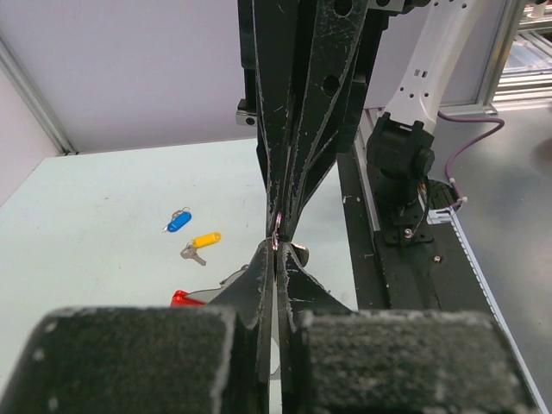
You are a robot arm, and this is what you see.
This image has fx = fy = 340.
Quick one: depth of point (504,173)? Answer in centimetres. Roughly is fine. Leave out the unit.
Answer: 58
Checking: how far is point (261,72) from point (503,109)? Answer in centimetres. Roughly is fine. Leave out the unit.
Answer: 76
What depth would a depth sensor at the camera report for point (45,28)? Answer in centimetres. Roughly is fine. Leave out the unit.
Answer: 69
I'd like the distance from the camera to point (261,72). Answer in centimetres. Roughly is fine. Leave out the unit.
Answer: 16
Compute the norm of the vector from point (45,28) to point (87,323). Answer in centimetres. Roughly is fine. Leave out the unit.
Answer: 89
